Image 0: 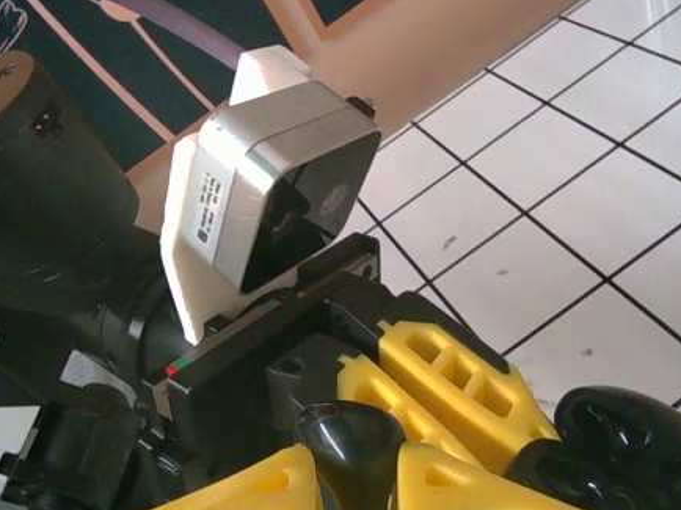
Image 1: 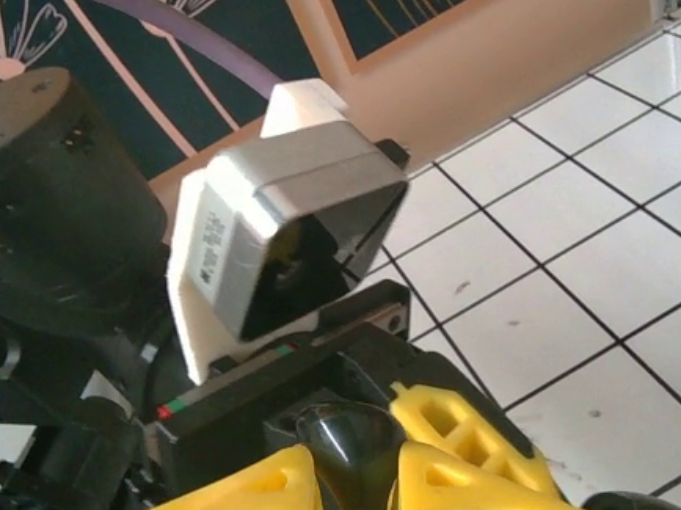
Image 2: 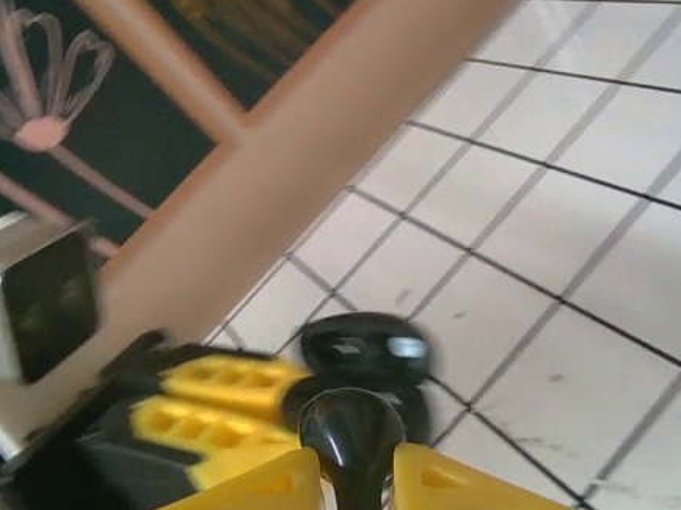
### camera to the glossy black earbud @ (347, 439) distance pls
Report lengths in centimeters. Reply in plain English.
Its depth is about 8.7 cm.

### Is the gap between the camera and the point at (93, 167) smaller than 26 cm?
no

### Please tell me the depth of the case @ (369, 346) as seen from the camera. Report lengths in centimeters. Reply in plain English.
Around 18.9 cm.

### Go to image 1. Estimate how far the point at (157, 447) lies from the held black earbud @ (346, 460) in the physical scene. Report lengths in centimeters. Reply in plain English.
approx 7.9 cm

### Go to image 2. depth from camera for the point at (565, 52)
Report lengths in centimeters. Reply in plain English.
60.4 cm.

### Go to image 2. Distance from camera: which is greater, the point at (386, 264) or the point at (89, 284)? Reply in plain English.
The point at (386, 264), by depth.

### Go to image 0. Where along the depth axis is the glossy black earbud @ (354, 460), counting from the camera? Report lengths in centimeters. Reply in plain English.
About 8.5 cm.

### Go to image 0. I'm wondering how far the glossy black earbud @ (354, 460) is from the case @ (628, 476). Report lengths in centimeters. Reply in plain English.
That's roughly 8.9 cm.

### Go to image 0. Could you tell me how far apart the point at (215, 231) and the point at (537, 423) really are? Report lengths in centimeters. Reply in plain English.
Estimated: 9.6 cm.

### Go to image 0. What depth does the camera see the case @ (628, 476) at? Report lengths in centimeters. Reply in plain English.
Roughly 14.2 cm from the viewpoint.

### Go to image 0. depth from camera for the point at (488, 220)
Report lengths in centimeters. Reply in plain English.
Estimated at 53.6 cm.

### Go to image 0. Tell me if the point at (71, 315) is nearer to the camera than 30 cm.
yes

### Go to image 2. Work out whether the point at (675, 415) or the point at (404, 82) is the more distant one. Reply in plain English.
That's the point at (404, 82).

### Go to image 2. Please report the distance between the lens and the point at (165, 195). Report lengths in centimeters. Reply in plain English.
Looks like 66.9 cm.

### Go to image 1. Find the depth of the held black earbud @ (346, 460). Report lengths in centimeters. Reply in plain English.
8.6 cm from the camera.

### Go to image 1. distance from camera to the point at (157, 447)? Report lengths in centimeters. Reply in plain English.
Its depth is about 14.9 cm.

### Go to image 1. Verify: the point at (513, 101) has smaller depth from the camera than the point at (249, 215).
no

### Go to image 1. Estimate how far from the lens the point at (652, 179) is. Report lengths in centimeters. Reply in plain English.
Roughly 54.1 cm.

